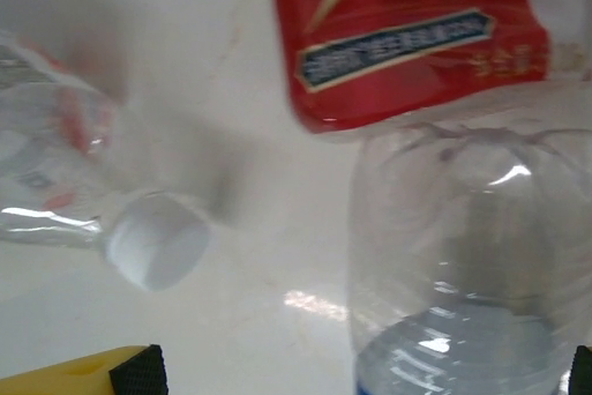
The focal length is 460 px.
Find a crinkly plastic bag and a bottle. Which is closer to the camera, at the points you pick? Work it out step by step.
Crinkly plastic bag: pixel (414, 25), depth: about 8.3 cm
Bottle: pixel (73, 162), depth: about 15.6 cm
Depths: 8.3 < 15.6
Closer: crinkly plastic bag
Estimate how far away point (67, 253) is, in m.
0.24
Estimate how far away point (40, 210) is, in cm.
15.4
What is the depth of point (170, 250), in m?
0.16
